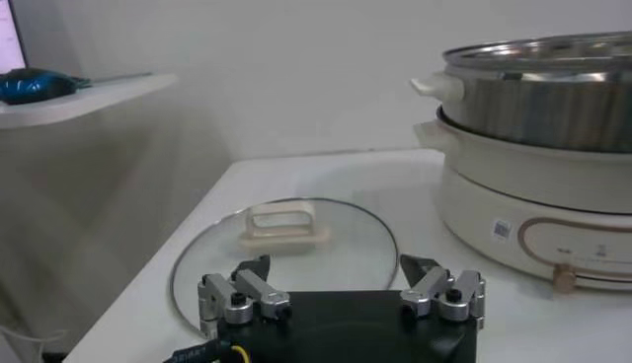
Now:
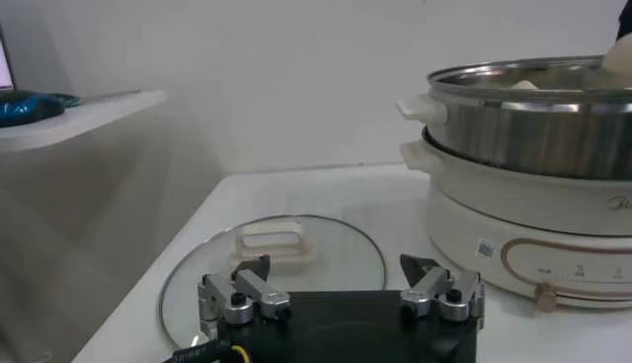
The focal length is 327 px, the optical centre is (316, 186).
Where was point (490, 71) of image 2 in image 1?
[508, 50]
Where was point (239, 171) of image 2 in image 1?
[249, 156]
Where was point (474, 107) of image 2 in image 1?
[492, 80]
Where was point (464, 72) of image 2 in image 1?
[480, 51]
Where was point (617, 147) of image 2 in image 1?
out of view
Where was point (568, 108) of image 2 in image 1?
[593, 78]
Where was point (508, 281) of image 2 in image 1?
[524, 262]
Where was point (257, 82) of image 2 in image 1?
[267, 65]
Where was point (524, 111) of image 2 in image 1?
[546, 83]
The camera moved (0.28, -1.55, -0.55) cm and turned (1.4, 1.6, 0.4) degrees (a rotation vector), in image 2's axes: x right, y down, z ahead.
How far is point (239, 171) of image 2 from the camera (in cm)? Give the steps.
Match in image 1: (249, 156)
Lens distortion: small
With the camera's turn undone = (249, 156) rotated by (-1.4, -1.6, -0.4) degrees = (239, 164)
Parallax in y = 164 − 171 = -7 px, too small to triangulate
Depth by eye ≈ 76.9 cm
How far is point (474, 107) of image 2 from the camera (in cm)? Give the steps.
Match in image 1: (492, 80)
Lens distortion: small
With the camera's turn undone = (492, 80) rotated by (-1.4, -1.6, -0.4) degrees = (478, 89)
Parallax in y = 89 − 107 = -18 px
Pixels from centre = 89 − 186 = -97 px
Depth = (focal length × move down − pixels from centre × move ahead) / parallax = (327 × (-1.55) − (-97) × (-0.55)) / (-18) = (-506.85 − 53.35) / (-18) = -560.2 / (-18) = 31.1 cm
